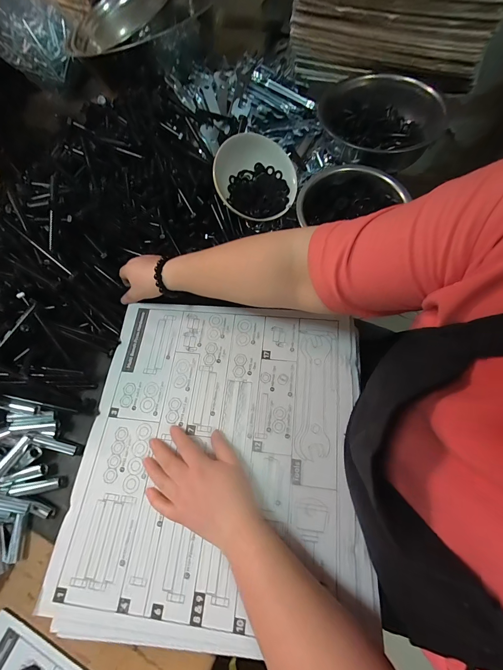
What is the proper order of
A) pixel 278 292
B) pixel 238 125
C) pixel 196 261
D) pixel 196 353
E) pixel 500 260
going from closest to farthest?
pixel 500 260
pixel 278 292
pixel 196 261
pixel 196 353
pixel 238 125

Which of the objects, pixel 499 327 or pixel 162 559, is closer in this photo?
pixel 499 327

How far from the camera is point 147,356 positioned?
42.6 centimetres

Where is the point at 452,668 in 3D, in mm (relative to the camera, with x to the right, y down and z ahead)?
(118, 195, 173)

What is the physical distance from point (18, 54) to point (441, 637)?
1.200m

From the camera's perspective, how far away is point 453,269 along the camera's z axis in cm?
20.7

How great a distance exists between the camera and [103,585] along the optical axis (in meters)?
0.322

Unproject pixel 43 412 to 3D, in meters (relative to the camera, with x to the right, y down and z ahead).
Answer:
(-0.285, 0.107, 0.407)

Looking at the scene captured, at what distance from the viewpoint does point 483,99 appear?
917mm

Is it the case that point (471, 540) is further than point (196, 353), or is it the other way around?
point (196, 353)

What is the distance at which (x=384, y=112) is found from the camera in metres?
0.598

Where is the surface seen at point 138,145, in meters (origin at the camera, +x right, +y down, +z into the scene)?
(-0.177, -0.298, 0.464)

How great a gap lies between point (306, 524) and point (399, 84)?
2.527 feet

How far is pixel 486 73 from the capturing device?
0.866 meters

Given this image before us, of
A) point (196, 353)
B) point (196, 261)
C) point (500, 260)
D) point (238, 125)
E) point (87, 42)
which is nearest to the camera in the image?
point (500, 260)

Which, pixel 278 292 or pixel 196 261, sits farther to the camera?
pixel 196 261

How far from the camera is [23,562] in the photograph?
0.369m

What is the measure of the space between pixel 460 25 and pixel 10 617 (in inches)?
44.38

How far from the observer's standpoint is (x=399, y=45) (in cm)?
60.0

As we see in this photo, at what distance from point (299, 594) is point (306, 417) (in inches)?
6.77

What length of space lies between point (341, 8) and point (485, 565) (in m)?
0.917

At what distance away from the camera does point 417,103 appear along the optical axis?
1.884 feet

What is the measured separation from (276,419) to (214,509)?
0.404 feet
